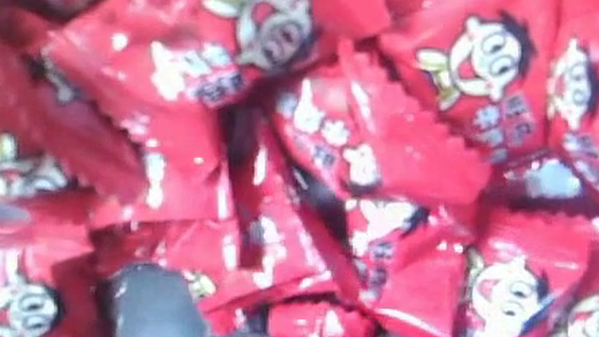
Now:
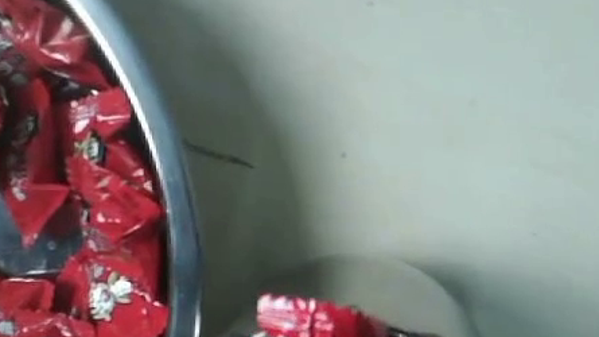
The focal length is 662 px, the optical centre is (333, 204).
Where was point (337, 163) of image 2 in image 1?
out of view
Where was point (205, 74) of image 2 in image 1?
out of view
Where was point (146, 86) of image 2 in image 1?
out of view
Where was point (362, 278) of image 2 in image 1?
out of view
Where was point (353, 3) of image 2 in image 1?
out of view
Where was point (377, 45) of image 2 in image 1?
out of view
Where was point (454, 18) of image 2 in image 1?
out of view
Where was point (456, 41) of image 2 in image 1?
out of view
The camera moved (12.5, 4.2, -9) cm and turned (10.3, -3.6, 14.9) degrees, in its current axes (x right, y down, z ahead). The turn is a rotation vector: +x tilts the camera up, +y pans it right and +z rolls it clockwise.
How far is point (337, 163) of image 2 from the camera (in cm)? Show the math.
Match in image 1: out of view, so can't triangulate
Estimated depth: about 20.3 cm
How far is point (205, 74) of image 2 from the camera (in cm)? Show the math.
Match in image 1: out of view, so can't triangulate
Estimated depth: about 20.4 cm
